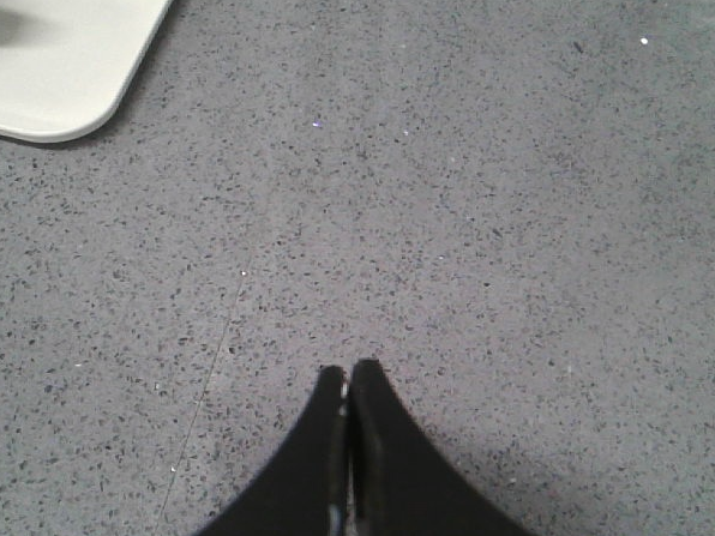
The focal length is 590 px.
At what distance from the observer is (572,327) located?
298 millimetres

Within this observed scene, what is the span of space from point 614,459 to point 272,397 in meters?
0.154

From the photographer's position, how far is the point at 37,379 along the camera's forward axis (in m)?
0.248

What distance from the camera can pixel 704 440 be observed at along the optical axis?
0.280 m

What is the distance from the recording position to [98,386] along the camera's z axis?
25.1 cm

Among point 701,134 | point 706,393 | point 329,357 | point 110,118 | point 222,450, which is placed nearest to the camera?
point 222,450

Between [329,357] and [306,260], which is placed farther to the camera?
[306,260]

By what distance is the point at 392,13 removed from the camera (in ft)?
1.294

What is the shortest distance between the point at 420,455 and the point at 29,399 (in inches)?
8.60

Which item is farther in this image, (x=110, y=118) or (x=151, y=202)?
(x=110, y=118)

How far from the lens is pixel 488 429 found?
26.7cm

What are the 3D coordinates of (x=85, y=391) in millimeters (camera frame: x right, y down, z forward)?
(-114, 52, 249)

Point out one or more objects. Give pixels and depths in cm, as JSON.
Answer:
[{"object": "plate", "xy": [61, 56], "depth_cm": 33.2}]

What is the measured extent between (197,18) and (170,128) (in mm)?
91

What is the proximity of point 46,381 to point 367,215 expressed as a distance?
168 mm

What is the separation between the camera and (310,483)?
7.5 cm

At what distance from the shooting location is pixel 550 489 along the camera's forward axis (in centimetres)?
25.9

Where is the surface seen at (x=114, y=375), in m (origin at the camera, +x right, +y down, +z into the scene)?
(-0.104, 0.046, 0.253)
